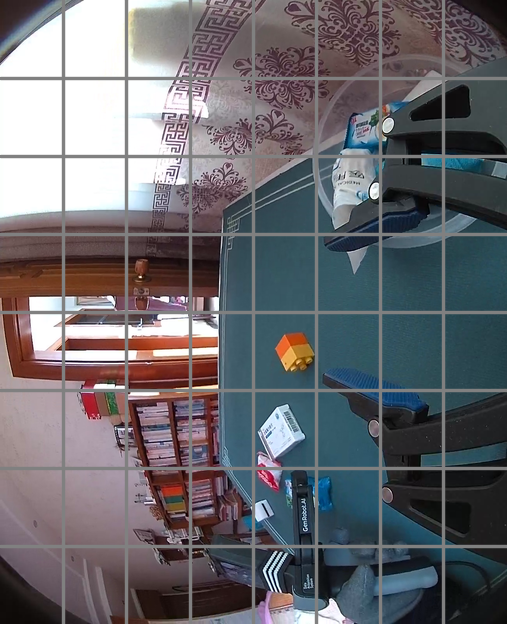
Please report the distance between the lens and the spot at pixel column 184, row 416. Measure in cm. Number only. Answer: 145.9
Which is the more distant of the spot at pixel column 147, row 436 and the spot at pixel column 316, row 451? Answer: spot at pixel column 147, row 436
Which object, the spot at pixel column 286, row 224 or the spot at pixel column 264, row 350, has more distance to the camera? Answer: spot at pixel column 264, row 350
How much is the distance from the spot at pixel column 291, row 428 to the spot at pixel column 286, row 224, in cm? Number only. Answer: 31.0
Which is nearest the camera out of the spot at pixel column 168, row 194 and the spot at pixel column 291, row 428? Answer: spot at pixel column 291, row 428
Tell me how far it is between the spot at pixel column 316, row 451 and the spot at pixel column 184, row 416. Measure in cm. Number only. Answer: 141.3
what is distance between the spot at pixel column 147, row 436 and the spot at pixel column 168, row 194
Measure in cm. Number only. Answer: 151.5
